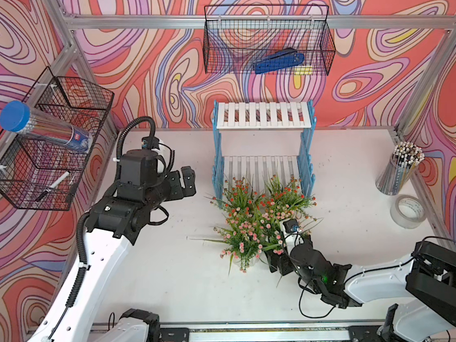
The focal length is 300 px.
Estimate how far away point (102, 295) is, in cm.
44.8
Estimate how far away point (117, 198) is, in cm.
54.1
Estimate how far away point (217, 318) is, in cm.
80.4
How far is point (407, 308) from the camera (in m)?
0.619
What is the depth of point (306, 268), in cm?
66.4
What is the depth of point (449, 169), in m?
0.979
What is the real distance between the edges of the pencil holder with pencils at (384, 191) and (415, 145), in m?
0.186
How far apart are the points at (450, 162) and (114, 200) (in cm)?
100.4
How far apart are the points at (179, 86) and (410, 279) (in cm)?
93.1
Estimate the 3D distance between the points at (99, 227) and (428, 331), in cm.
62.5
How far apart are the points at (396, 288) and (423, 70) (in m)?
0.854
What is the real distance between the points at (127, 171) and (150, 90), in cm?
67.3
